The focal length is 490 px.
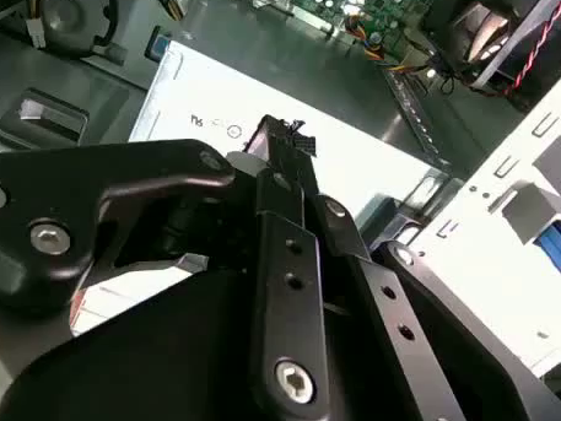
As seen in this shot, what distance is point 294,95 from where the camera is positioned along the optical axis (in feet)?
0.681

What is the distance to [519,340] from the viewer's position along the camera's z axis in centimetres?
53.8

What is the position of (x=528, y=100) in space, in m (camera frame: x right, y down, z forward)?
(0.099, -0.045, 0.199)

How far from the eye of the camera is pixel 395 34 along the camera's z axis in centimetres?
32.5

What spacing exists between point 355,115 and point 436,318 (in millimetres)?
135

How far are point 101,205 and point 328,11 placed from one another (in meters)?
0.274

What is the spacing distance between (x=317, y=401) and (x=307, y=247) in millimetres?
37

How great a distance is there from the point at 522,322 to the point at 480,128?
35.1cm

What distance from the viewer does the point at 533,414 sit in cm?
8.8

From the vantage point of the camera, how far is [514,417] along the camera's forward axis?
0.088 meters

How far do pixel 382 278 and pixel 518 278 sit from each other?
0.438 m

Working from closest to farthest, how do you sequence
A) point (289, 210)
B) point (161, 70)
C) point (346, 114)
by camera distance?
point (289, 210)
point (161, 70)
point (346, 114)

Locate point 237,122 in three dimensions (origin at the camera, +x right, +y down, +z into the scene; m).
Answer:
(-0.019, -0.039, 0.210)

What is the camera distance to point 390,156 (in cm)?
22.1

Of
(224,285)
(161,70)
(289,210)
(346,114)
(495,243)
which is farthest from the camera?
(495,243)

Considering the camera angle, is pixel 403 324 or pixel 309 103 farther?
pixel 309 103

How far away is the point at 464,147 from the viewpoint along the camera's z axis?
0.249 metres

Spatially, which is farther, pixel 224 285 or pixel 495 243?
pixel 495 243

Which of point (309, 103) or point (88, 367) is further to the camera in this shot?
point (309, 103)

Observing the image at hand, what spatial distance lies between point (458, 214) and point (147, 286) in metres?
0.340

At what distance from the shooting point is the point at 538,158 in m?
0.395

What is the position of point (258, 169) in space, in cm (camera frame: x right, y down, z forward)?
(-0.6, -1.1, 13.2)

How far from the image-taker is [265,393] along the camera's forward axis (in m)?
0.062
